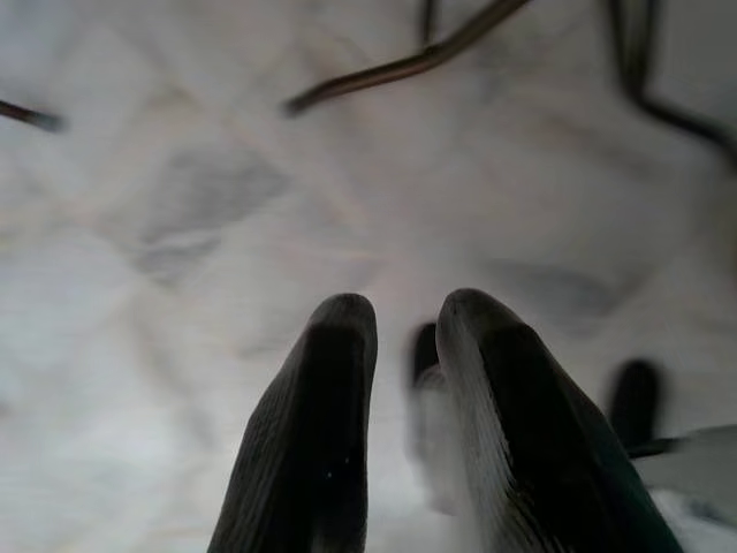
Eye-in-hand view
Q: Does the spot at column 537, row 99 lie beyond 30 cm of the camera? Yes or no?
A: yes
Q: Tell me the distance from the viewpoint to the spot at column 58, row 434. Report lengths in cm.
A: 74.1 cm
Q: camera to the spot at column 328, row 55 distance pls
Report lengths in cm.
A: 78.0 cm
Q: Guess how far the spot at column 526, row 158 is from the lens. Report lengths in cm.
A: 76.5 cm
